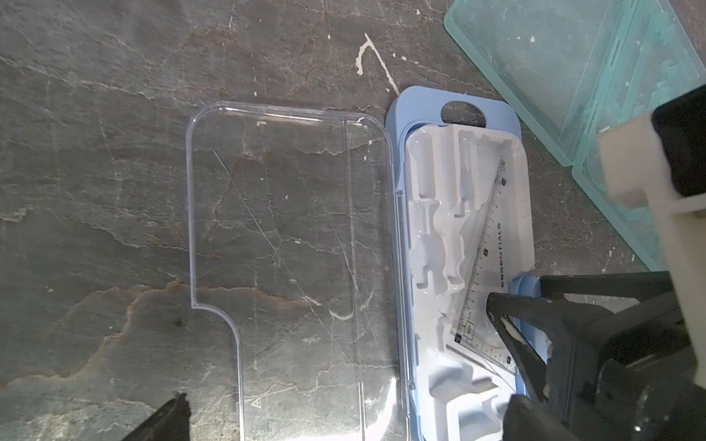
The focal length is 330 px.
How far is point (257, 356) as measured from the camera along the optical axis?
15.4 cm

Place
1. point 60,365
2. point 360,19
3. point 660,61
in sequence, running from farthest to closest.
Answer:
point 660,61, point 360,19, point 60,365

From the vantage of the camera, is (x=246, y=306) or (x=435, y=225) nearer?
(x=246, y=306)

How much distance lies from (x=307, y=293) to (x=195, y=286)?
0.053 meters

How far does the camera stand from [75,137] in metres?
0.133

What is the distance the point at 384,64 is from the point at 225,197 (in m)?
0.122

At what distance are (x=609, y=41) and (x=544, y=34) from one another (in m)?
0.098

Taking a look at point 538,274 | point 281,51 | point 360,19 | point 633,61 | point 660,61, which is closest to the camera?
point 281,51

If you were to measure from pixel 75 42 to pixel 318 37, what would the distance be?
11.2cm

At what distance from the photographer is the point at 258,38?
6.78 inches

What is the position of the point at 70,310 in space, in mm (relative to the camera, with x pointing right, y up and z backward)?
(-112, -34, -126)

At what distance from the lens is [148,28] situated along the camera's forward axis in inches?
5.91

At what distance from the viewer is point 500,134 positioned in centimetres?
21.2

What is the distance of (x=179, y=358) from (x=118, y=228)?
5.8 cm

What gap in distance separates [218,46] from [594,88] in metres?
0.318

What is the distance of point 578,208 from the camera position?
27.5cm

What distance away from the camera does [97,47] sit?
0.141 meters

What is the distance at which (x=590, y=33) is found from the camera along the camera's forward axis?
12.19 inches

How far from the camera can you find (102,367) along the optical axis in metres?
0.128

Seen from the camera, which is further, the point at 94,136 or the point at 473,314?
the point at 473,314

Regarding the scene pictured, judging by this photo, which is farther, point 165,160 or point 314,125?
point 314,125

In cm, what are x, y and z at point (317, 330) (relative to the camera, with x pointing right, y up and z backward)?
(-1.9, -5.4, -16.8)

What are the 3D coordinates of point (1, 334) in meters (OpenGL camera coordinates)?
(-0.130, -0.040, -0.116)
